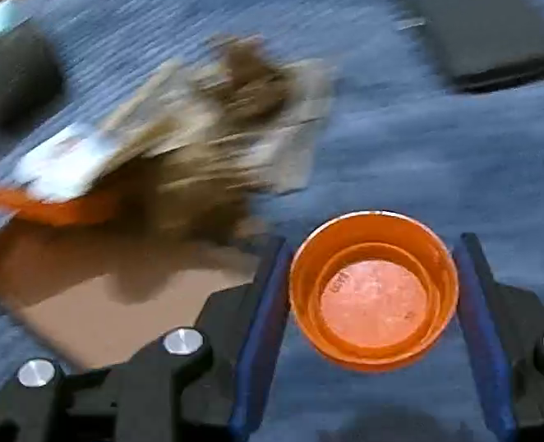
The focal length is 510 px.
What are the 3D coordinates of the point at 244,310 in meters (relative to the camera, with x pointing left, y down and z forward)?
(0.005, 0.017, 0.094)

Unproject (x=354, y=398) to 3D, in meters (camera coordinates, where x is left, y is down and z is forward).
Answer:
(-0.026, 0.062, 0.167)

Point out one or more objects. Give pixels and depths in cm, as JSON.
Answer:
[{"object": "long black case", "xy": [479, 23], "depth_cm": 27.3}, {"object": "orange plastic lid", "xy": [372, 290], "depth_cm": 12.0}, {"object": "brown cardboard", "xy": [96, 290], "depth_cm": 22.1}]

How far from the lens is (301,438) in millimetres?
162

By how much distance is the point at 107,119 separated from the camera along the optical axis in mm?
310

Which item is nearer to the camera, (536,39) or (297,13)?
(536,39)

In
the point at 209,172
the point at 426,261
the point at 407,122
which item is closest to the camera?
the point at 426,261

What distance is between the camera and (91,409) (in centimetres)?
7.5

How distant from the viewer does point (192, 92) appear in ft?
0.983

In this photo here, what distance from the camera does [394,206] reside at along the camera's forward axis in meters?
0.217

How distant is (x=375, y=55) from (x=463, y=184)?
0.119 meters

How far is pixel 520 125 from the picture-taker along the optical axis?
22.8 centimetres

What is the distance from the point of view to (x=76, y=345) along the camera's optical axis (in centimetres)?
20.2

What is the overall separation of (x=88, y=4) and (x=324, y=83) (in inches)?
11.20

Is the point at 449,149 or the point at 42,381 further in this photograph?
the point at 449,149

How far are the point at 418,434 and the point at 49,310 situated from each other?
16.3 centimetres

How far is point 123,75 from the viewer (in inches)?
13.55

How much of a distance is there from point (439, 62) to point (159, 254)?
19.1cm
